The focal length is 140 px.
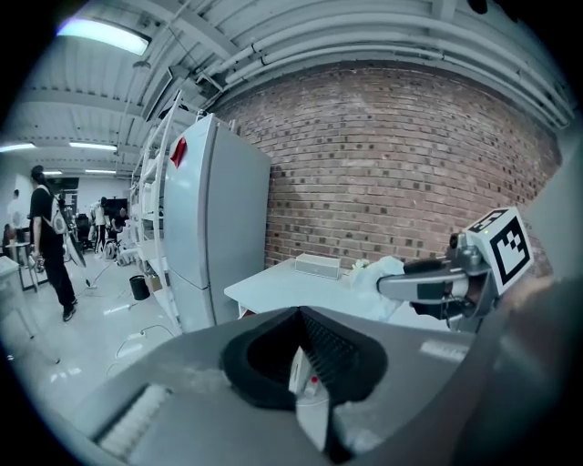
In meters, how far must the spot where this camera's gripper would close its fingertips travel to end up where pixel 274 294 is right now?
0.466

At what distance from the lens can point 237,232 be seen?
75.7 cm

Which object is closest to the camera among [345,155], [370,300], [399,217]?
[370,300]

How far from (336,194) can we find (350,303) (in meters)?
0.643

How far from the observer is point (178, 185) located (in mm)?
575

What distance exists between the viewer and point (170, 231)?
65.2 cm

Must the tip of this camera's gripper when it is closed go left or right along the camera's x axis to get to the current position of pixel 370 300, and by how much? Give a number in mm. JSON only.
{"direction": "right", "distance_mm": 94}

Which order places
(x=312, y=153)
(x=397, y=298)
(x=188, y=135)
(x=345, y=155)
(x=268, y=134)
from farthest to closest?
(x=268, y=134) > (x=312, y=153) > (x=345, y=155) > (x=188, y=135) > (x=397, y=298)

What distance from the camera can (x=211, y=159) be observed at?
527 mm

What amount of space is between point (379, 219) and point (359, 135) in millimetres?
569

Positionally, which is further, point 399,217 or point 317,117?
point 317,117

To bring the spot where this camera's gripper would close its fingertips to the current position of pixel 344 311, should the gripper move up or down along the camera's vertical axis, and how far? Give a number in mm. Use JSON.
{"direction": "down", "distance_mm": 220}

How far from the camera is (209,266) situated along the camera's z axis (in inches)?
23.87

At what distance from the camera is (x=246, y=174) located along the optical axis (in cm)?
74.9

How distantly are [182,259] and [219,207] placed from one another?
1.154 feet

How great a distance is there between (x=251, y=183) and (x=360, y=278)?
0.825 meters

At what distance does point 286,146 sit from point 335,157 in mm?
402

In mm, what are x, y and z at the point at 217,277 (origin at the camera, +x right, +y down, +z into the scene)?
(-408, 222, 652)

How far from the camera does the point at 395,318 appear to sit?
38.3cm

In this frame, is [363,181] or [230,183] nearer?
[230,183]

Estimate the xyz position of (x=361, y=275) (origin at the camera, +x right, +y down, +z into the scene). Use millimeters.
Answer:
(89, 54, 170)

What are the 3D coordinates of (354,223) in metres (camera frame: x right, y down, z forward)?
(0.374, -0.074, 0.813)

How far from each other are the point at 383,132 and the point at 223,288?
1.360 m

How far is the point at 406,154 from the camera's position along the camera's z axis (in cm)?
62.5

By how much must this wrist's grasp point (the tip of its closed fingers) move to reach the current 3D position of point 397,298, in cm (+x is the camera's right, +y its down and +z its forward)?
(11.6, 2.3, 2.4)

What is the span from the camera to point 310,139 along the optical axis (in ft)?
2.852

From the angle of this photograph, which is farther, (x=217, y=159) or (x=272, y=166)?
(x=272, y=166)
